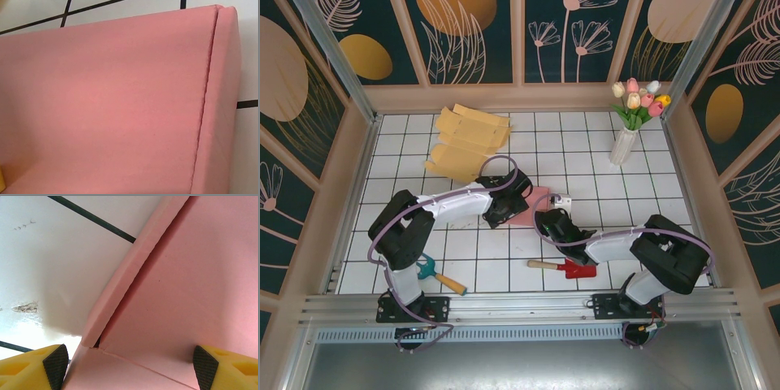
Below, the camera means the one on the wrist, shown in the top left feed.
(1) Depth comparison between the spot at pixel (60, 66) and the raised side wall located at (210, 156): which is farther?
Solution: The spot at pixel (60, 66) is farther.
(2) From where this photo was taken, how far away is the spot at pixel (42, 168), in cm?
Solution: The spot at pixel (42, 168) sits about 12.5 centimetres away.
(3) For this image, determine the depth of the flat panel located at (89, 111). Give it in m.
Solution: I'd say 0.127 metres.
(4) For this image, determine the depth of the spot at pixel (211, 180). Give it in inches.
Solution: 3.9 inches or so.
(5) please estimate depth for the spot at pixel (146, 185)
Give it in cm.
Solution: Its depth is about 10.1 centimetres.
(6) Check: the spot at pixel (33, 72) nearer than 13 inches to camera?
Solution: yes
